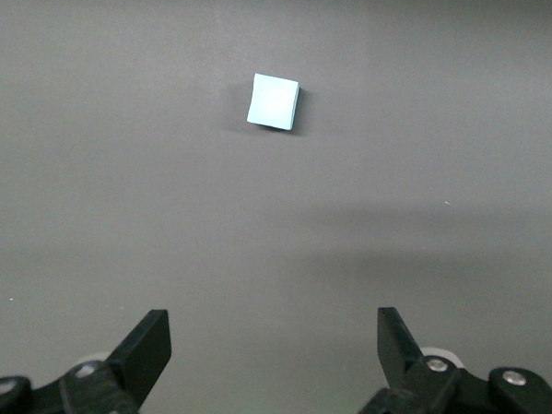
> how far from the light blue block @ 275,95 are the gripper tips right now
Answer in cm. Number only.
35.5
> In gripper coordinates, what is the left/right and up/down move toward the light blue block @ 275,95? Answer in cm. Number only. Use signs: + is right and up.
[-2.0, 16.6]
